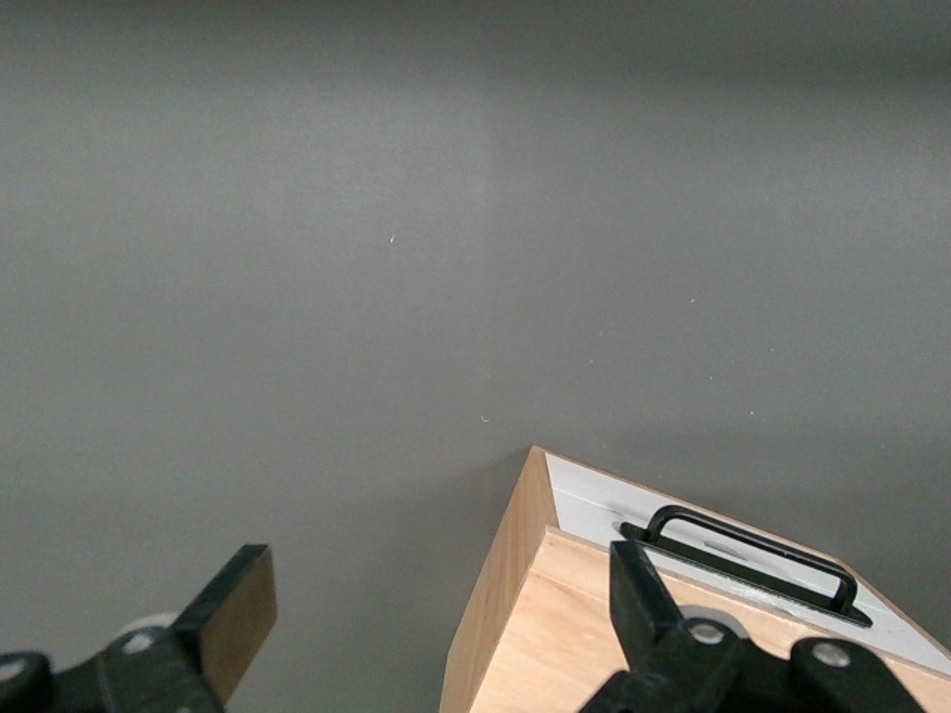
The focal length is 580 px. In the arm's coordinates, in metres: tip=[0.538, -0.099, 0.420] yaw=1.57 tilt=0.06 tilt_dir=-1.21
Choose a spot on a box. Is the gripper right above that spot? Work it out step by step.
Box: at (578, 640)
Where the gripper would land: (493, 378)
Offset right in the picture ~ 0.064 m
Offset up in the picture ~ -0.157 m
Picture right, in the arm's axes = (cos(yaw), sin(yaw)) = (cos(1.57), sin(1.57)) = (0.001, 1.000)
Picture up, in the arm's axes = (-sin(yaw), cos(yaw)) = (-1.000, 0.001)
Move = offset right * picture right + offset up * picture up = 0.064 * (0.001, 1.000) + (-0.157) * (-1.000, 0.001) = (0.157, 0.064) m
Target = tip + move = (0.538, -0.099) + (0.157, 0.064) = (0.695, -0.035) m
Length of the move = sqrt(0.157**2 + 0.064**2) = 0.170 m
Lined up (within 0.02 m)? 0.170 >= 0.02, so no
